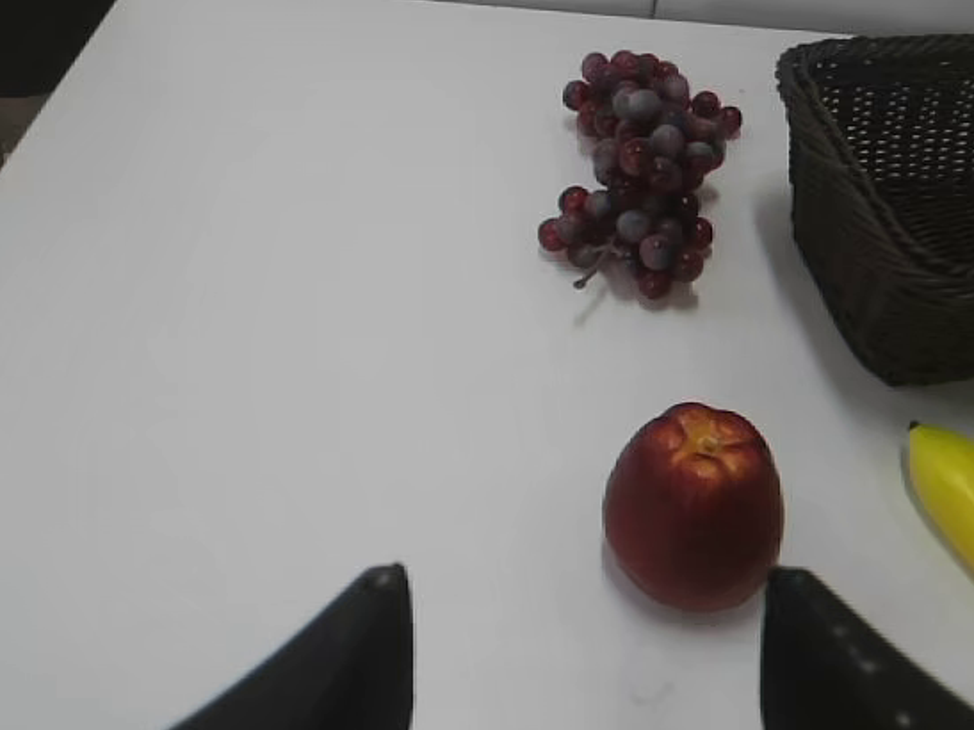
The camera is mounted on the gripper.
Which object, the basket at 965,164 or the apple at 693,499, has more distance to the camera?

basket

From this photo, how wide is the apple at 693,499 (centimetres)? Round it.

7

